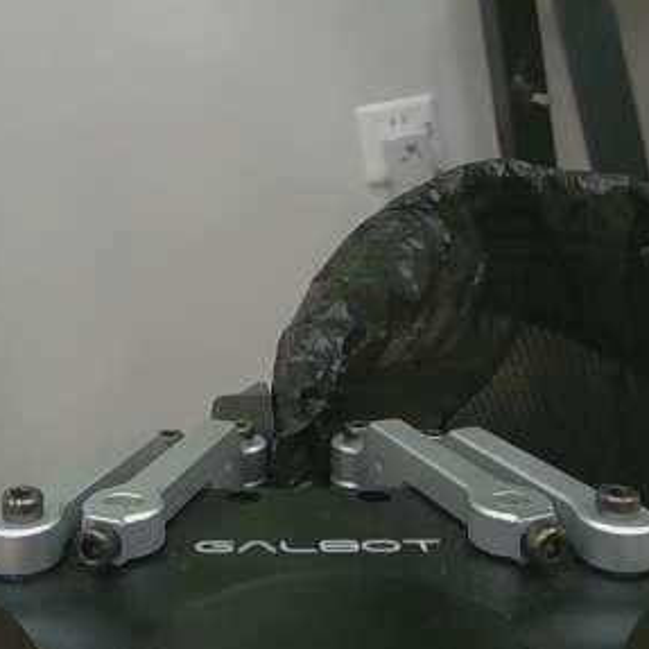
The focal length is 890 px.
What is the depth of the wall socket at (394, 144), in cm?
94.9
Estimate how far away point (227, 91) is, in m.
0.927
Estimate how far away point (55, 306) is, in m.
0.943
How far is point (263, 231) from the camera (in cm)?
95.3
